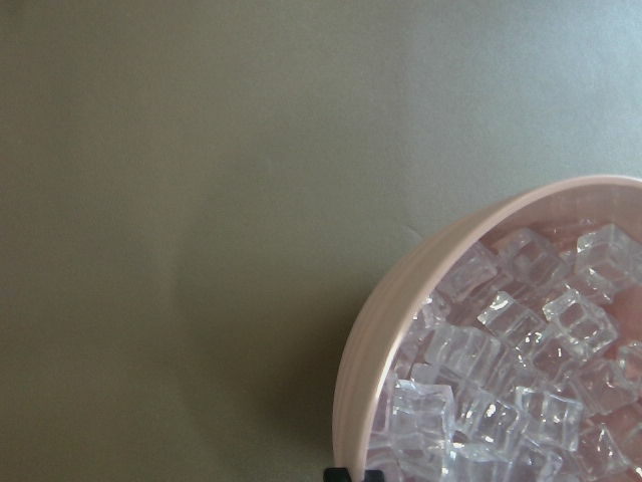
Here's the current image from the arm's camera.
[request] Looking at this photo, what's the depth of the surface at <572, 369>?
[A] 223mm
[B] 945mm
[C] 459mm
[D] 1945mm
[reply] A
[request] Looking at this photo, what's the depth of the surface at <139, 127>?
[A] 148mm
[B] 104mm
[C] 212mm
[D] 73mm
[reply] C
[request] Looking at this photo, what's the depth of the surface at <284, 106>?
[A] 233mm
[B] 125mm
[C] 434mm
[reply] A
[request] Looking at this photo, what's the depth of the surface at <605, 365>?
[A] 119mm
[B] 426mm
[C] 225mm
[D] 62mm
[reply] C
